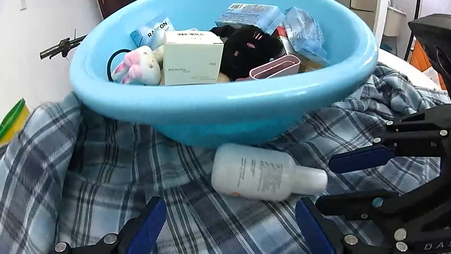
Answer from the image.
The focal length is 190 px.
Would the white bottle near x=259, y=171 have a smaller row number than the pink-and-white plush toy near x=137, y=66 in an image array where row 0 is the top?
(1) no (2) yes
(1)
Which side of the pink-and-white plush toy near x=137, y=66 would I tap, left or right as seen in the image, to move it farther from the white bottle near x=259, y=171?
(1) left (2) right
(2)
